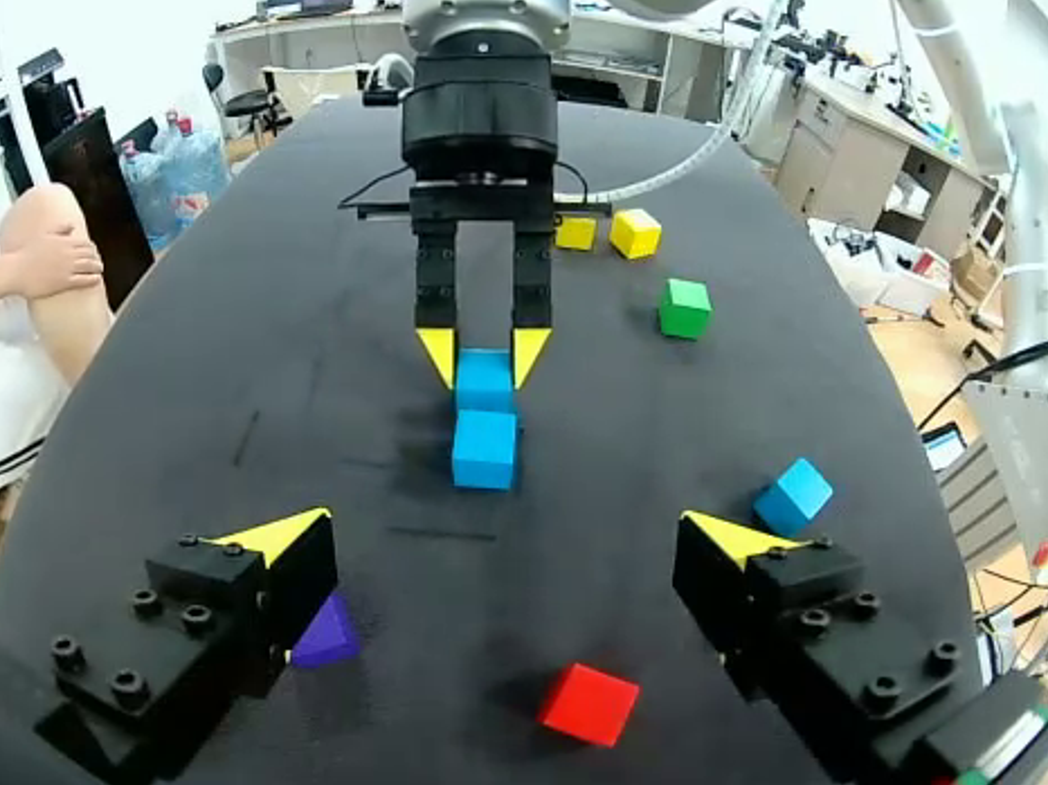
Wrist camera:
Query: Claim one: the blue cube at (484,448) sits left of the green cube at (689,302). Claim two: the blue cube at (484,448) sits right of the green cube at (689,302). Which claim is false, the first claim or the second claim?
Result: the second claim
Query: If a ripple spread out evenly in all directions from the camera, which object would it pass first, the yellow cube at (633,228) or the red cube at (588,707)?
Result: the red cube
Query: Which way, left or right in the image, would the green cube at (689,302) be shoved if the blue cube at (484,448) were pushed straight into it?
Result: right
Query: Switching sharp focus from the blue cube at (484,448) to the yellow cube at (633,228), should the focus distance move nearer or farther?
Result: farther
